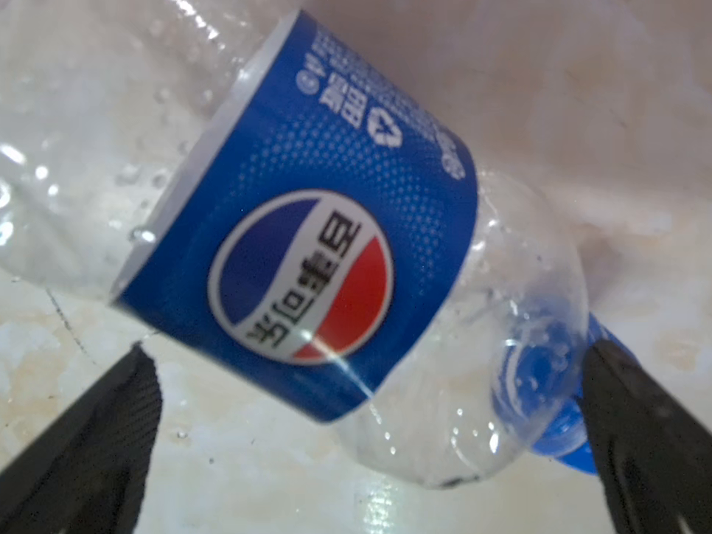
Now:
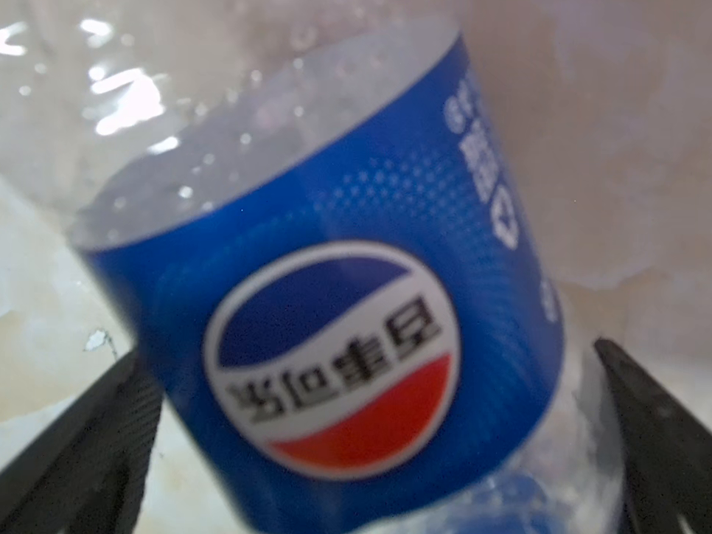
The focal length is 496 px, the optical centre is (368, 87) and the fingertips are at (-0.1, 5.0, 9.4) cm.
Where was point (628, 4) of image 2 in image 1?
out of view
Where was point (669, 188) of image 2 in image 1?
[490, 93]
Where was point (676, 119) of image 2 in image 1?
[490, 35]
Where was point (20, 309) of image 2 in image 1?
out of view
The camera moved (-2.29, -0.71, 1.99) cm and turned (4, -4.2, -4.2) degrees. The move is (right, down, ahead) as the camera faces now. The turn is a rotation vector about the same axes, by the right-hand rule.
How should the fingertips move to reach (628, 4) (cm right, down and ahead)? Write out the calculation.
Same point in image 1: out of view, so can't triangulate
Depth: about 9.8 cm
Right of the camera = (x - centre x) * depth / focal length = (628 - 368) * 9.8 / 496 = 5.1 cm
Down from the camera = (y - centre y) * depth / focal length = (4 - 87) * 9.8 / 496 = -1.6 cm
From the fingertips = (right, down, depth) - fingertips = (5.1, -1.6, 9.8) - (-0.1, 5.0, 9.4) = (5.2, -6.6, 0.4) cm
Between the fingers? no
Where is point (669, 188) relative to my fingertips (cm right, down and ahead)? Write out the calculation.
Same point in image 1: (490, 93)
Lens distortion: small
Without the rotation = (490, 93) rotated by (-4, 4.2, 4.2) degrees = (528, 139)
Shift in x = 528 - 669 = -141 px
Pixels from centre = 528 - 368 = 160 px
Depth = (focal length * move right - pixels from centre * move ahead) / shift = (496 * (-2.29) - 160 * 1.99) / (-141) = (-1135.84 - 318.4) / (-141) = -1454.24 / (-141) = 10.3 cm
Right of the camera = (x - centre x) * depth / focal length = (669 - 368) * 10.3 / 496 = 6.3 cm
Down from the camera = (y - centre y) * depth / focal length = (188 - 87) * 10.3 / 496 = 2.1 cm
From the fingertips = (right, down, depth) - fingertips = (6.3, 2.1, 10.3) - (-0.1, 5.0, 9.4) = (6.4, -2.9, 0.9) cm
Between the fingers? no
